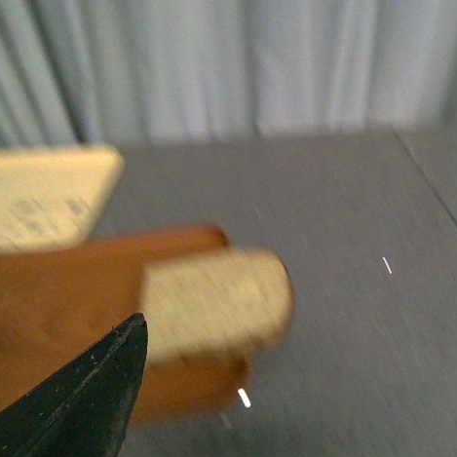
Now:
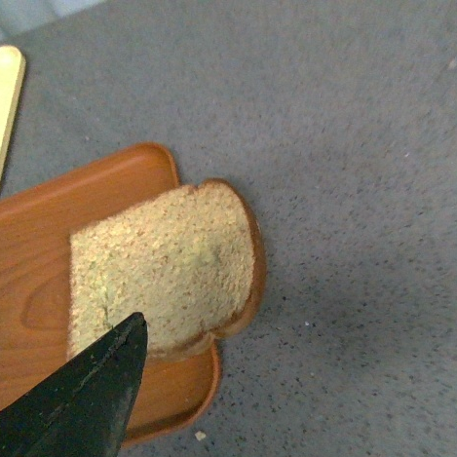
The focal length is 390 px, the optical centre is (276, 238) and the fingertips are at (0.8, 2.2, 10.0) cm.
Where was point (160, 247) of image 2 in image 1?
[221, 284]
